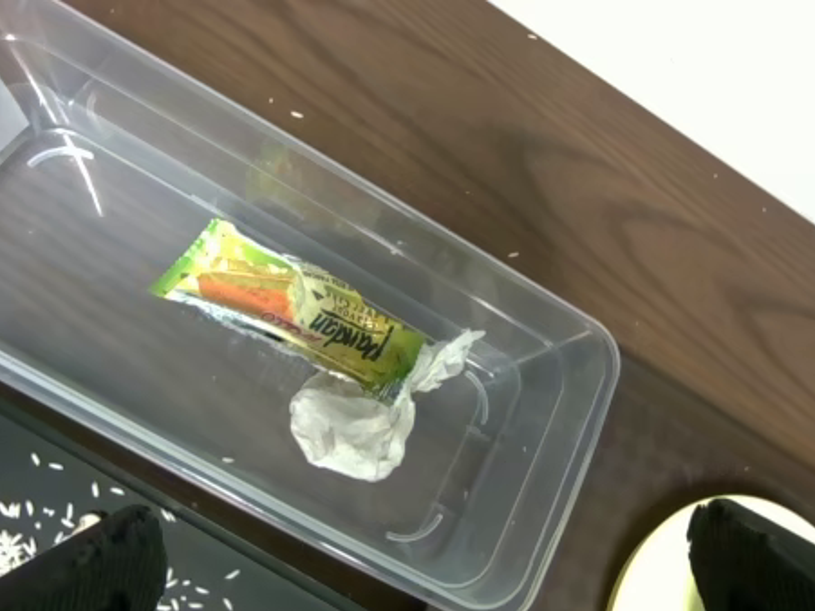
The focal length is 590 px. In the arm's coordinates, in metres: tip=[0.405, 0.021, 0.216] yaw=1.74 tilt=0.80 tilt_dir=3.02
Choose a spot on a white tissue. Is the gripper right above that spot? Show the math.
White tissue: at (349, 427)
Going straight down, the gripper lands at: (299, 517)
Offset right in the image ≈ 0.020 m
Offset up in the image ≈ 0.041 m
Image right, in the arm's axes = (cos(yaw), sin(yaw)) = (cos(1.74), sin(1.74)) = (-0.168, 0.986)
Image up, in the arm's axes = (-sin(yaw), cos(yaw)) = (-0.986, -0.168)
Move = offset right · image right + offset up · image up = 0.020 · (-0.168, 0.986) + 0.041 · (-0.986, -0.168) = (-0.044, 0.013) m
New position = tip + move = (0.405, 0.021) + (-0.044, 0.013) = (0.361, 0.034) m
Length of the move = √((-0.044)² + 0.013²) = 0.046 m
Lined up (within 0.02 m)? 0.046 ≥ 0.02, so no
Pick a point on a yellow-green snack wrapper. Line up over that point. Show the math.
Yellow-green snack wrapper: at (261, 290)
Going straight down, the gripper lands at: (299, 517)
Offset right in the image ≈ -0.028 m
Offset up in the image ≈ 0.110 m
Image right, in the arm's axes = (cos(yaw), sin(yaw)) = (cos(1.74), sin(1.74)) = (-0.168, 0.986)
Image up, in the arm's axes = (-sin(yaw), cos(yaw)) = (-0.986, -0.168)
Move = offset right · image right + offset up · image up = -0.028 · (-0.168, 0.986) + 0.110 · (-0.986, -0.168) = (-0.104, -0.046) m
New position = tip + move = (0.405, 0.021) + (-0.104, -0.046) = (0.301, -0.025) m
Length of the move = √((-0.104)² + (-0.046)²) = 0.114 m
Lined up before the move (within 0.02 m)? 0.114 ≥ 0.02, so no
